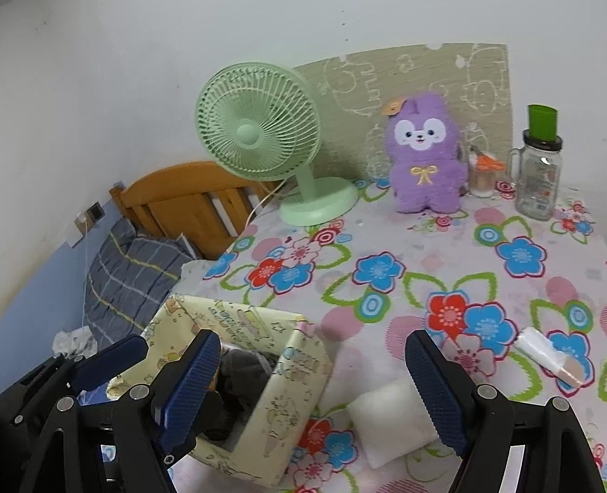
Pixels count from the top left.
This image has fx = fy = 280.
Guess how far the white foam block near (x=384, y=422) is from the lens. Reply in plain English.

Roughly 210 millimeters.

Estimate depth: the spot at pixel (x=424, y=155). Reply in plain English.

Its depth is about 424 millimeters.

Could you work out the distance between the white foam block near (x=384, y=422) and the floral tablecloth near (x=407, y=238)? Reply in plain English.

About 293 millimeters.

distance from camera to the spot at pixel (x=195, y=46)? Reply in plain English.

The depth is 556 millimeters.

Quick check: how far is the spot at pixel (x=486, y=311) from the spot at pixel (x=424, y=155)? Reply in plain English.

They're about 270 millimeters apart.

